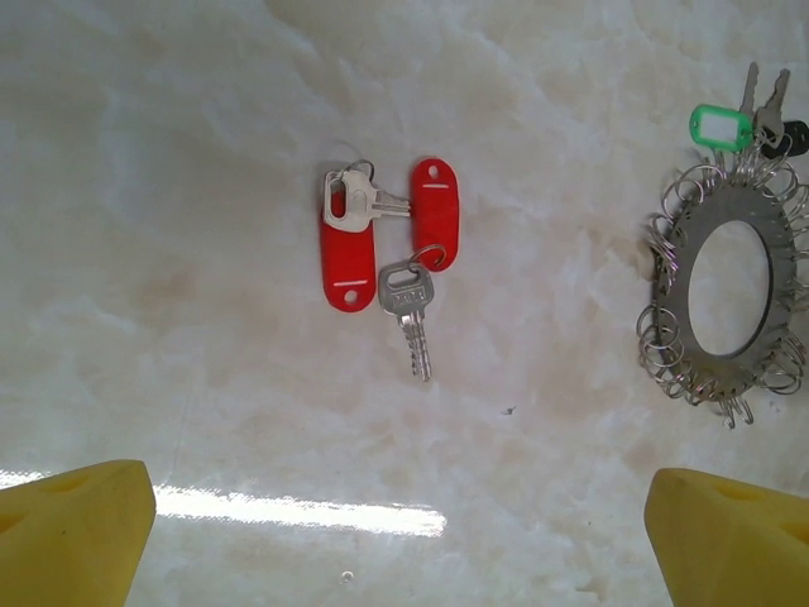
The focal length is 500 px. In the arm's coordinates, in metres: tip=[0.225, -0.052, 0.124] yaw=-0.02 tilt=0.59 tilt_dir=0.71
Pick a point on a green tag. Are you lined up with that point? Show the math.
Green tag: at (717, 127)
Spot straight below the gripper: (270, 373)
Error right in the image: about 0.261 m
Error up in the image: about 0.127 m
Image right, in the arm's axes = (cos(yaw), sin(yaw)) = (cos(-0.02), sin(-0.02)) = (1.000, -0.020)
Image up, in the arm's axes = (-sin(yaw), cos(yaw)) = (0.020, 1.000)
Move = error right * image right + error up * image up = 0.261 * (1.000, -0.020) + 0.127 * (0.020, 1.000) = (0.264, 0.122) m
New position = tip + move = (0.225, -0.052) + (0.264, 0.122) = (0.489, 0.070) m
Distance to move = sqrt(0.264^2 + 0.122^2) = 0.291 m
Lined up (within 0.02 m)? 0.291 >= 0.02, so no
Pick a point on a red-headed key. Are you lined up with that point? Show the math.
Red-headed key: at (434, 183)
Spot straight below the gripper: (270, 373)
Error right in the image: about 0.069 m
Error up in the image: about 0.078 m
Image right, in the arm's axes = (cos(yaw), sin(yaw)) = (cos(-0.02), sin(-0.02)) = (1.000, -0.020)
Image up, in the arm's axes = (-sin(yaw), cos(yaw)) = (0.020, 1.000)
Move = error right * image right + error up * image up = 0.069 * (1.000, -0.020) + 0.078 * (0.020, 1.000) = (0.071, 0.077) m
New position = tip + move = (0.225, -0.052) + (0.071, 0.077) = (0.296, 0.025) m
Distance to move = sqrt(0.071^2 + 0.077^2) = 0.105 m
Lined up (within 0.02 m)? 0.105 >= 0.02, so no
